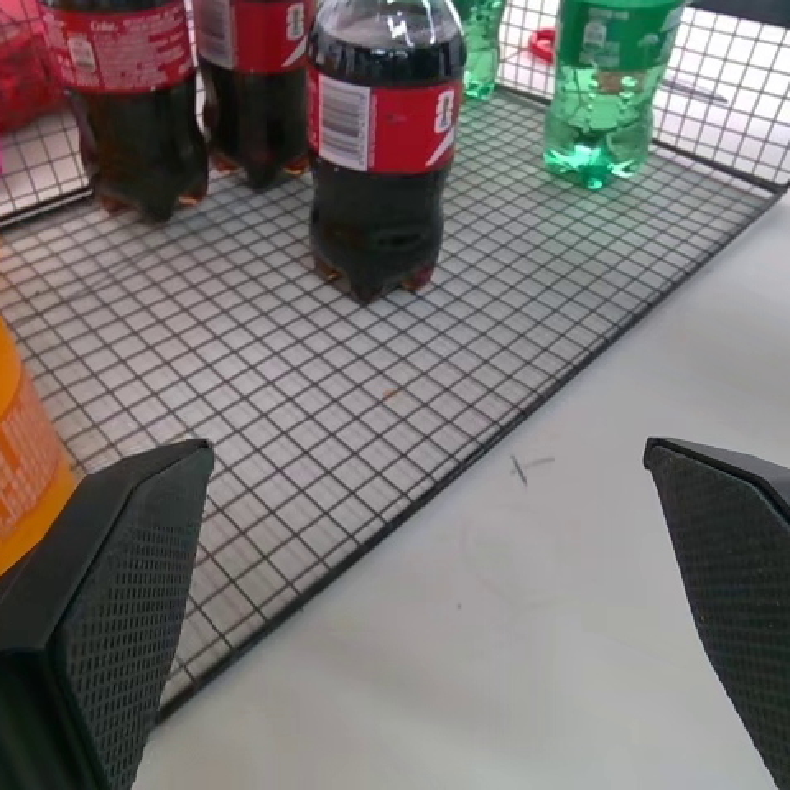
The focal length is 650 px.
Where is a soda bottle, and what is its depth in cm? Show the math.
Location: (119, 53)
Opposite edges: (74, 114), (194, 96)
Apparent size = sqrt((194 - 74)^2 + (114 - 96)^2) = 121 px
Actual size ≈ 5.3 cm
Depth = focal length * actual size / apparent size = 650 * 5.3 / 121 = 28.5 cm
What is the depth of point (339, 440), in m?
0.24
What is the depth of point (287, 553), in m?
0.21
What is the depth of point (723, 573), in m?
0.08
